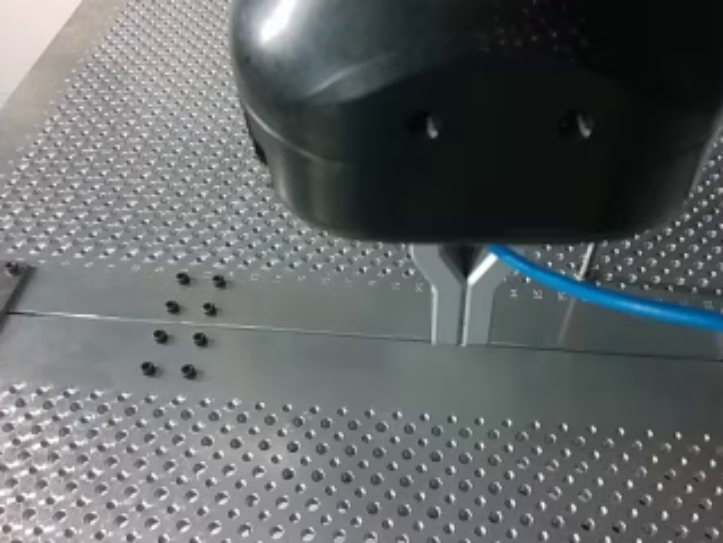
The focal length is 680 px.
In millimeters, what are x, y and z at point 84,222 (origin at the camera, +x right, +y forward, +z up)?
(-246, 637, 43)

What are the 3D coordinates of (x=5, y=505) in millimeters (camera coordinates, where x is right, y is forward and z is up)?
(-230, 460, -152)

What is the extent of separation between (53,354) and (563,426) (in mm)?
386

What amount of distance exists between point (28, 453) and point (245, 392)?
0.149 metres

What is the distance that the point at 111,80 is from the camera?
2.585ft

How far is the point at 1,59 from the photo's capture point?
6.546 feet

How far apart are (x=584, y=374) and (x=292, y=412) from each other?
22.0cm

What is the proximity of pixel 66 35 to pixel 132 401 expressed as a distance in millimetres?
539

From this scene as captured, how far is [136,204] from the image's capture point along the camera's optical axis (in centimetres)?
65.1

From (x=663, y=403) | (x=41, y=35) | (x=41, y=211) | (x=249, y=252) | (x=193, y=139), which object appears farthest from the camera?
(x=41, y=35)

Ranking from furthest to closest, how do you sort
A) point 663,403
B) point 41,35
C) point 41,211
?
point 41,35
point 41,211
point 663,403

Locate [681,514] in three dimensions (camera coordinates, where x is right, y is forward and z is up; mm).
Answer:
(209, 433, -159)

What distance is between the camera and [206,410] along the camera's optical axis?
50.2cm

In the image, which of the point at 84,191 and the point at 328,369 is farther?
the point at 84,191

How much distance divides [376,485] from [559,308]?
210mm

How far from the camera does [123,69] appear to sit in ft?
2.629

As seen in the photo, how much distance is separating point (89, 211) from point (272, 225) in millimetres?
166

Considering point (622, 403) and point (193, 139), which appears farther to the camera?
point (193, 139)

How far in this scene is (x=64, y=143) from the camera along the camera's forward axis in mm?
713

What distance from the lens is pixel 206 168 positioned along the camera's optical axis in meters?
0.683

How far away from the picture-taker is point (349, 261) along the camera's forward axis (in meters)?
0.597

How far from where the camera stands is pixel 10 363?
536 mm

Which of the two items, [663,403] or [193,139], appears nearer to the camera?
[663,403]
